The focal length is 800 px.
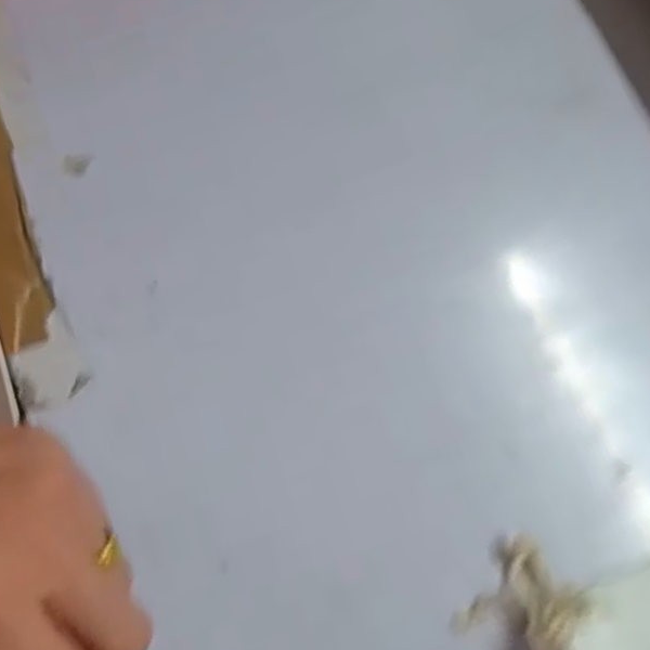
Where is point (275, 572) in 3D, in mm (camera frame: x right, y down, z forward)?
(-26, 118, 406)

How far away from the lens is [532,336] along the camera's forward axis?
1.448 ft

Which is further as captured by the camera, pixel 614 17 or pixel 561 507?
pixel 614 17

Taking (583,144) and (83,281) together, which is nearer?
(83,281)

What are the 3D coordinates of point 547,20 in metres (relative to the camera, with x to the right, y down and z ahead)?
(0.144, -0.199, 0.515)

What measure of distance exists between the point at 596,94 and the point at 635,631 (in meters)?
0.30

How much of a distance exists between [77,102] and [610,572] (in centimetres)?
36.6

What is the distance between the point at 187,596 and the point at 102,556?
0.517 ft

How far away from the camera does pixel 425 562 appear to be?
1.328ft

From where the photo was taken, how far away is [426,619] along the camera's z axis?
0.40 meters

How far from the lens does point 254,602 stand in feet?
1.32

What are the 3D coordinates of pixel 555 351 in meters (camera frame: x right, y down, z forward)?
(0.119, 0.012, 0.440)

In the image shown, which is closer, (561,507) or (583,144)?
(561,507)

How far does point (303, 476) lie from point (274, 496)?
0.059ft

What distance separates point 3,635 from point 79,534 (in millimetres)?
36

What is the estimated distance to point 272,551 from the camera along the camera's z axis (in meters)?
0.41

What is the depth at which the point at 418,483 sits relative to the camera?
41.6 cm

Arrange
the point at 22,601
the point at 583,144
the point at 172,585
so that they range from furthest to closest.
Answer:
the point at 583,144, the point at 172,585, the point at 22,601

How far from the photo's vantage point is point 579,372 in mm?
440

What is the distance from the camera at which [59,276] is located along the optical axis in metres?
0.41

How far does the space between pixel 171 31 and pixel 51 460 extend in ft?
0.96

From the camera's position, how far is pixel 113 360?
15.83 inches

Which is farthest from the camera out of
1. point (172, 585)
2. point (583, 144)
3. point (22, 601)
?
point (583, 144)
